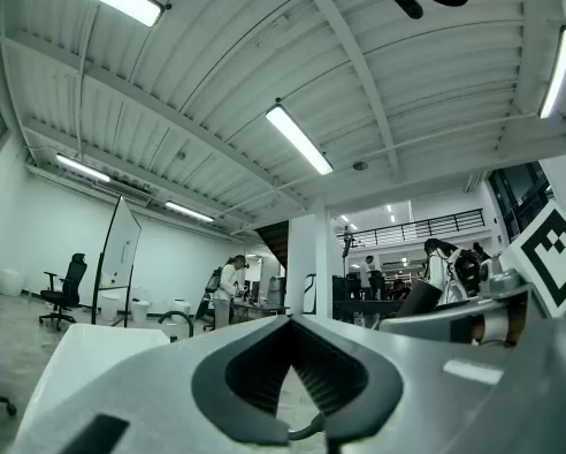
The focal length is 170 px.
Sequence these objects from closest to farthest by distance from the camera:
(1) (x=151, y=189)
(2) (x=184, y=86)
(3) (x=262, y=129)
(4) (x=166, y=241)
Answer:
(2) (x=184, y=86) < (3) (x=262, y=129) < (1) (x=151, y=189) < (4) (x=166, y=241)

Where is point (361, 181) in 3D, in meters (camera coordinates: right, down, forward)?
(1.489, -0.873, 3.062)

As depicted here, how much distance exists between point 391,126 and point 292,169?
1645mm

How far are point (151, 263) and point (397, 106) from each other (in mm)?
5709

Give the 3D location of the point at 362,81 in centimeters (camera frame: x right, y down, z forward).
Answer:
(72.3, -135.5, 124.1)

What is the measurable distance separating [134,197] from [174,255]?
1.856 metres

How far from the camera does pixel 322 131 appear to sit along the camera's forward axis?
2071mm

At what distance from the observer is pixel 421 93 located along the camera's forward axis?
132.4cm

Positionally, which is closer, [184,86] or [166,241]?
[184,86]

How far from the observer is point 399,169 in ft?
8.461

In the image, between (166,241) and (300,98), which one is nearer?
(300,98)

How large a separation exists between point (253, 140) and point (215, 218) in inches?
106.89

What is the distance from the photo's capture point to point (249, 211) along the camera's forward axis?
14.694ft

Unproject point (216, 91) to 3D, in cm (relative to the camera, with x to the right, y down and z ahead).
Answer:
(-73.6, -149.6, 158.2)

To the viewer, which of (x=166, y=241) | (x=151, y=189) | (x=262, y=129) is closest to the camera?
(x=262, y=129)

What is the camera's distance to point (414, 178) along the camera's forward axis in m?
2.380

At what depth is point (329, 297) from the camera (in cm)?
289.0

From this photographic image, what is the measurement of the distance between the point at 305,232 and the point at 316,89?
118.41 inches

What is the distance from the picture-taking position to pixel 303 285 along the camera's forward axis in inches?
146.82

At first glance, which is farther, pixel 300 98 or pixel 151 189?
pixel 151 189

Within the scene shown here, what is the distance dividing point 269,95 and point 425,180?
263.9 centimetres

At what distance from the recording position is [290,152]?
249.9cm

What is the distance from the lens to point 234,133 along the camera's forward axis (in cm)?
215.4
